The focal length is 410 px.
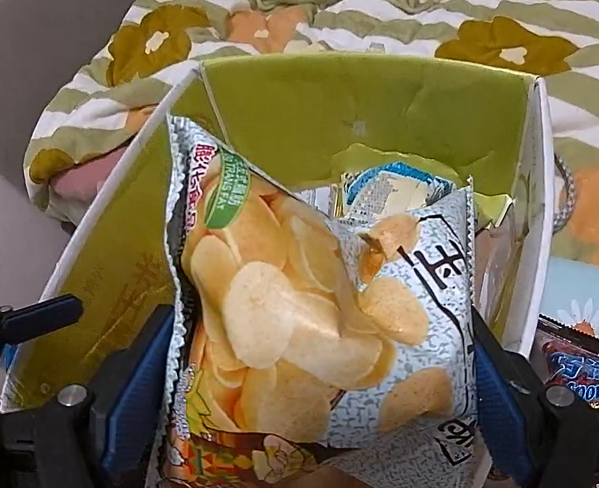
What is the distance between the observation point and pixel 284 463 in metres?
0.089

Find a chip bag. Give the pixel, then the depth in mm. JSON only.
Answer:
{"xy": [312, 304], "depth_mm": 86}

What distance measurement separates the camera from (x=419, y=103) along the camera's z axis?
242mm

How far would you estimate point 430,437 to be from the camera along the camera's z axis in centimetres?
9.8

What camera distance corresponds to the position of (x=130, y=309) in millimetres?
270

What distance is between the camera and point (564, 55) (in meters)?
0.523

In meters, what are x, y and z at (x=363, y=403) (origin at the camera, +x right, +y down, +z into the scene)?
(0.014, 0.035, 0.083)

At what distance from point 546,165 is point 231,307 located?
0.500 ft

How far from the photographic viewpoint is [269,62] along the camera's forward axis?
26.2 centimetres

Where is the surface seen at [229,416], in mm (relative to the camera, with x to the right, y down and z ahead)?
(-16, 40, 88)

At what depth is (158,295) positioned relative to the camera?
11.56 inches

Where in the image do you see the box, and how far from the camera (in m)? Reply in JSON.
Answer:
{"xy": [536, 218], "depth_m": 0.162}

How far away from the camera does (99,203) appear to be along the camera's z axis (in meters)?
0.234

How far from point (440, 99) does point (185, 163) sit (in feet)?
0.606

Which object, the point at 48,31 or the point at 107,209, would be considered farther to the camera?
the point at 48,31

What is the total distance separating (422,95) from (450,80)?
0.023 m

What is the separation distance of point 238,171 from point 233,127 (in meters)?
0.222

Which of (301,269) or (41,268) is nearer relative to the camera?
(301,269)

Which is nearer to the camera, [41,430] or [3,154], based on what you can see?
[41,430]
